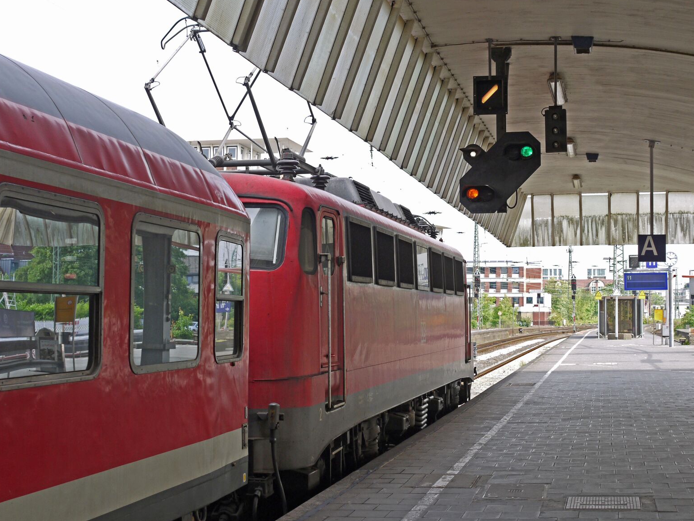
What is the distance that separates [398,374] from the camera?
1153 cm

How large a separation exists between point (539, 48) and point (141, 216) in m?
9.43

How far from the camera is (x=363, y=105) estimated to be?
1305 centimetres

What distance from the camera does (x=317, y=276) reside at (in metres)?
8.44

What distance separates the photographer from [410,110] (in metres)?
15.2

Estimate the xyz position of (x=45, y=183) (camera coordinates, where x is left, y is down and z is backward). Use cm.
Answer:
(150, -38, -439)

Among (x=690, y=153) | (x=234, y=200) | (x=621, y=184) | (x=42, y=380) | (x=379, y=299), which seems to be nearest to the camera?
(x=42, y=380)

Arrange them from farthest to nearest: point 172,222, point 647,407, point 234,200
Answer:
point 647,407, point 234,200, point 172,222

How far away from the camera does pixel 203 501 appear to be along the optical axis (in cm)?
608

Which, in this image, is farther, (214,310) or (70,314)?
(214,310)

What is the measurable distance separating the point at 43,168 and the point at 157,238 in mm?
1197

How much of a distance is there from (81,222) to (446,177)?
17.1 m

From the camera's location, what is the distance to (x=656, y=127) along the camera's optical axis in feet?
57.4

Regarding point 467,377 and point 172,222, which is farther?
point 467,377

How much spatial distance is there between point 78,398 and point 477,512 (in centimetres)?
384

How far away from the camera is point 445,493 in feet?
26.3

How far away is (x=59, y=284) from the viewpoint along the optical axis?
14.6 ft

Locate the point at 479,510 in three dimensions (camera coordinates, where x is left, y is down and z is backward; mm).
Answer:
(-1093, 2059, -7278)

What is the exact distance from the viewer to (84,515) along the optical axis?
181 inches

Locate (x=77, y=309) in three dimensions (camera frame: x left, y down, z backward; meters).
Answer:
(1.41, 0.25, -4.62)

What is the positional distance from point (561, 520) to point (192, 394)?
308 cm

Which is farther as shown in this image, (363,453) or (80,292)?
(363,453)

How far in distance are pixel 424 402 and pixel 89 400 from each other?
9.56m
